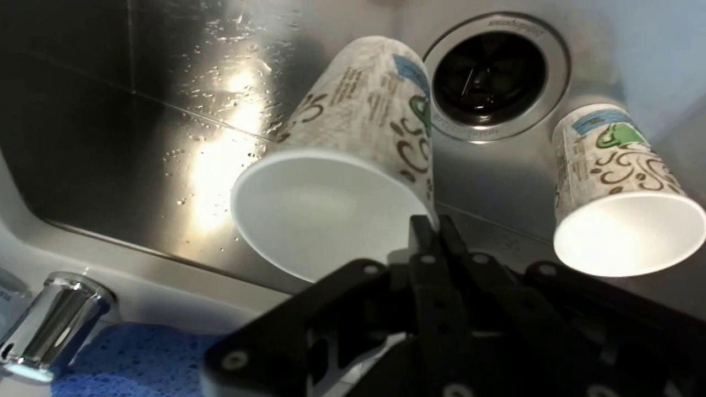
estimated depth of the point at column 438, row 193:
41.9 centimeters.
estimated 3D distance, the point at column 575, row 57 to the point at column 252, row 232:
28.0 centimeters.
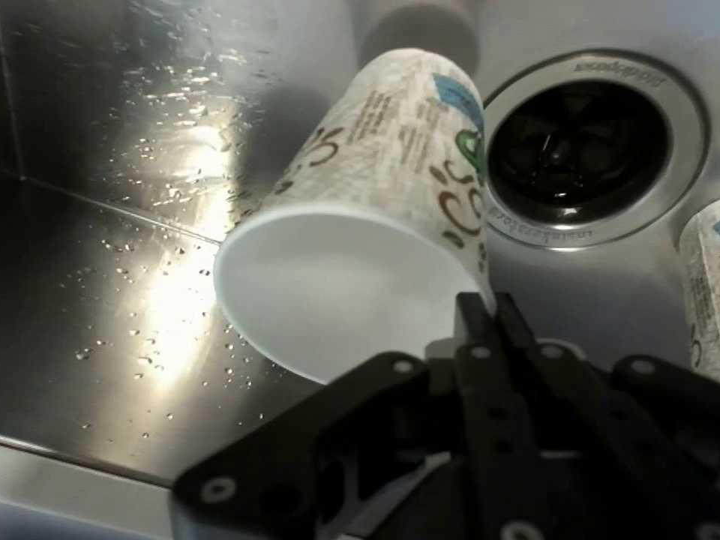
estimated depth of the point at column 346, row 349:
19.9 centimeters.
estimated 3D distance, the point at column 416, row 476 to the point at column 466, row 349:
3.0 centimeters.
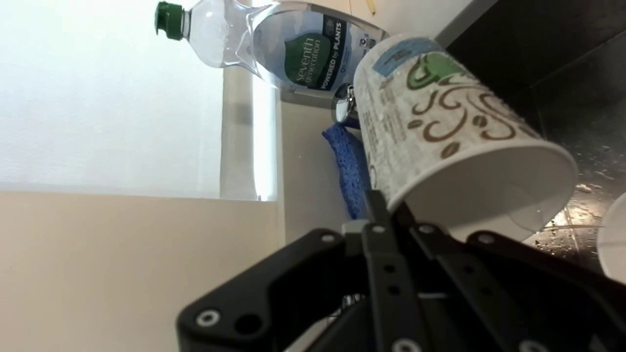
estimated depth of the point at column 481, row 149:
12.5 centimeters.
estimated 3D distance, the point at column 477, row 28 to the point at column 481, row 149:
23.6 centimeters.
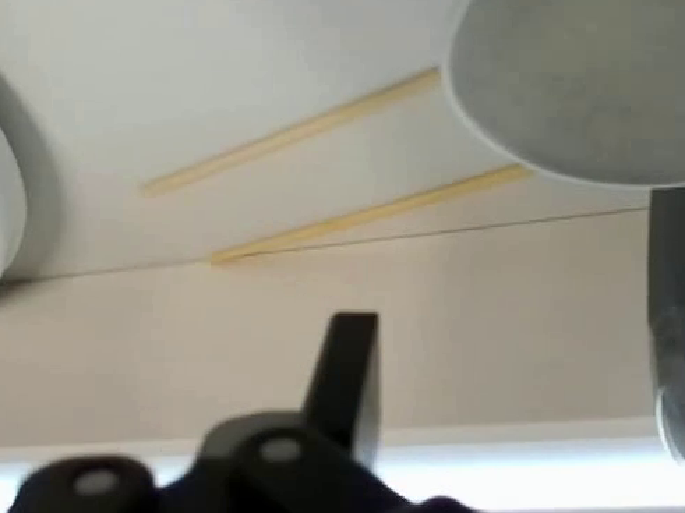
estimated depth of the point at column 419, row 388:
47.6 centimeters.
estimated 3D distance, the point at column 592, row 484 to the point at column 530, row 244:
11.7 centimeters.
